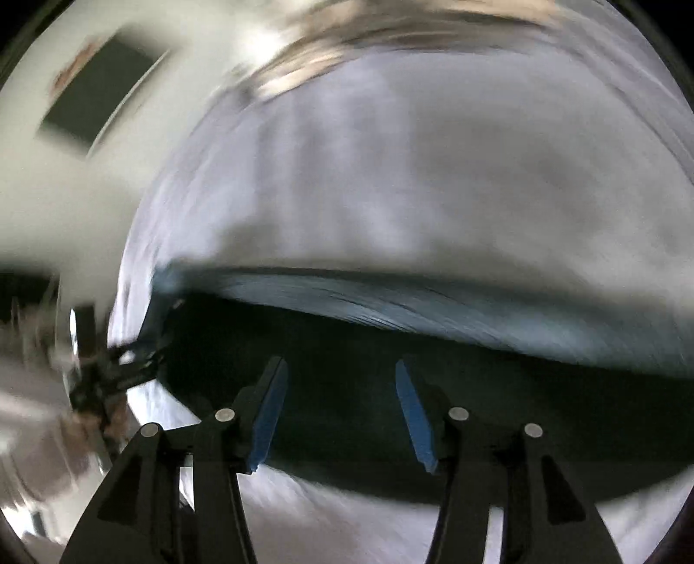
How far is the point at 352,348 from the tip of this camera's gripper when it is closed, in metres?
0.09

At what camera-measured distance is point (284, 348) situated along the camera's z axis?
0.813ft

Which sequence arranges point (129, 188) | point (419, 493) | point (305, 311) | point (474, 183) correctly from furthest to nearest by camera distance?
point (129, 188)
point (305, 311)
point (474, 183)
point (419, 493)

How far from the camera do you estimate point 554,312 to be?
5.64 inches

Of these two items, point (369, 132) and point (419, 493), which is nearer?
point (419, 493)

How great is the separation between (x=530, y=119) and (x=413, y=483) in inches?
14.07

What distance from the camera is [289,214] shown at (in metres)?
0.28

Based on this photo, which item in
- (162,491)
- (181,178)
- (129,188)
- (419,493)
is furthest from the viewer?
(129,188)

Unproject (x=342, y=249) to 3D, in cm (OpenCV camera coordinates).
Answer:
(0.2, -4.2, 23.9)

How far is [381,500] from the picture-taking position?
0.553ft

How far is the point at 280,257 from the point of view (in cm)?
27.1

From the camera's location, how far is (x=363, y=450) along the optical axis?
0.618 feet

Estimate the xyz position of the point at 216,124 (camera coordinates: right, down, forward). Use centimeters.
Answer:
(-31.0, -42.9, 51.5)

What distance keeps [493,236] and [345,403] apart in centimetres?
17.8

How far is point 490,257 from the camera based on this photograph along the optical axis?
0.575 feet

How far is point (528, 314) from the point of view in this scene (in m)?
0.15

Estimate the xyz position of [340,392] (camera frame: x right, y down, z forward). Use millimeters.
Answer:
(0, 81, 211)

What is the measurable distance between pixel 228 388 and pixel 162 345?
0.17m

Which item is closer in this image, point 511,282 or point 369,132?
point 511,282

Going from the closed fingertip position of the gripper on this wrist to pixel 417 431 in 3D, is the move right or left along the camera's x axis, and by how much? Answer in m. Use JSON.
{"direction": "right", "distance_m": 0.027}

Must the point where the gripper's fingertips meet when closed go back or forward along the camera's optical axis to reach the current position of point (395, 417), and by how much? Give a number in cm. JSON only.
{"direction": "forward", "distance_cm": 5.6}

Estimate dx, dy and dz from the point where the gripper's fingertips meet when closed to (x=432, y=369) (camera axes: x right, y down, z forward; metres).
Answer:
(0.067, 0.018, 0.055)

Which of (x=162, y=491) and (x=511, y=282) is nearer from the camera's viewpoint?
(x=162, y=491)

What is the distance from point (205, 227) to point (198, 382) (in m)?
0.23

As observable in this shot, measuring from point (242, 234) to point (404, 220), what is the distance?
0.20m

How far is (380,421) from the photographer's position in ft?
0.62

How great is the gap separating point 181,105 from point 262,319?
5.219 ft
